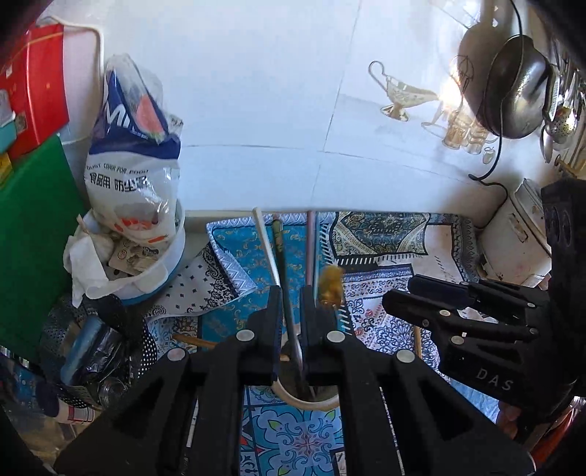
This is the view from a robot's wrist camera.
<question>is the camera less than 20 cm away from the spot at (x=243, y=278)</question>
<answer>no</answer>
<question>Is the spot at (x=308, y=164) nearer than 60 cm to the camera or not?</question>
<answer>yes</answer>
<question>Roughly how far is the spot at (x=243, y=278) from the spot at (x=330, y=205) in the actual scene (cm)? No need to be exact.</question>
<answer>21 cm</answer>
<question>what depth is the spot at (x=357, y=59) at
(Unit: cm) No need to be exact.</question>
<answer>22 cm</answer>
